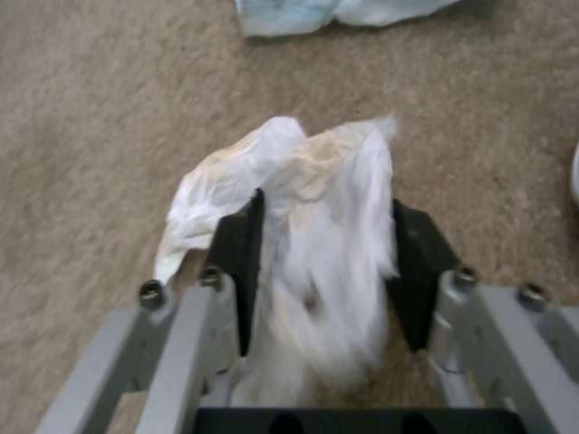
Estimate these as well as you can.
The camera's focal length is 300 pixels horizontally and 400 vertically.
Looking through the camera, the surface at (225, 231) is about 107 millimetres away.
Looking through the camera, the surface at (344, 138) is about 133 millimetres away.
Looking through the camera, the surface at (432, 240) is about 98 millimetres away.
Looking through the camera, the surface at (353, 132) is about 134 millimetres away.
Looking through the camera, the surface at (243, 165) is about 134 millimetres away.
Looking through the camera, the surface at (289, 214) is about 133 millimetres away.
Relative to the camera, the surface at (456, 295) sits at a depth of 83 millimetres.
